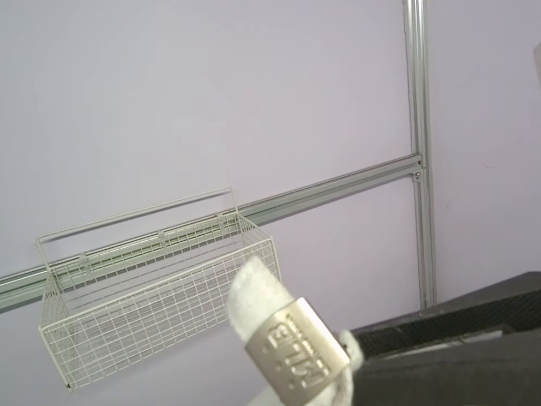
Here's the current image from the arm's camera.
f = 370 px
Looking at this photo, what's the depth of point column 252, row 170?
Looks like 0.647 metres.
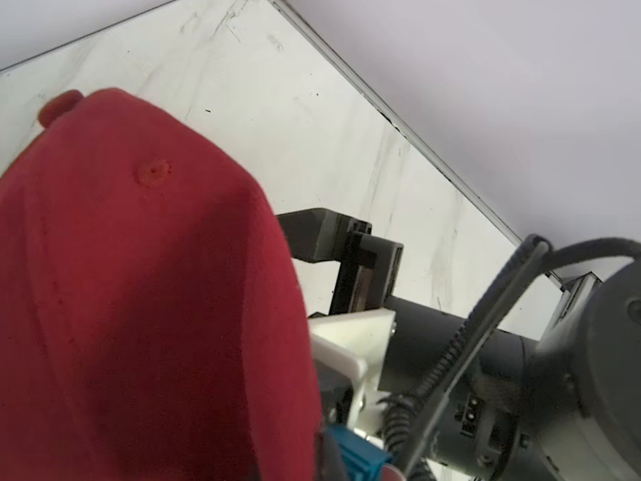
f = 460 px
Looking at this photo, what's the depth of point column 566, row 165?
Looks like 0.673 metres.
